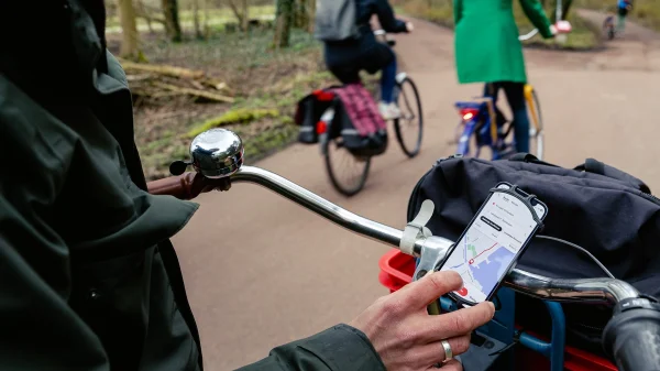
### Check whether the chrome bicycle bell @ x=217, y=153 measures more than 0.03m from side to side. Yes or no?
Yes.

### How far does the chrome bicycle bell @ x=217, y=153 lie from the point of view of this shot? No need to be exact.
1.09m.

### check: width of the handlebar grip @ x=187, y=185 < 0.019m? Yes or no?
No.

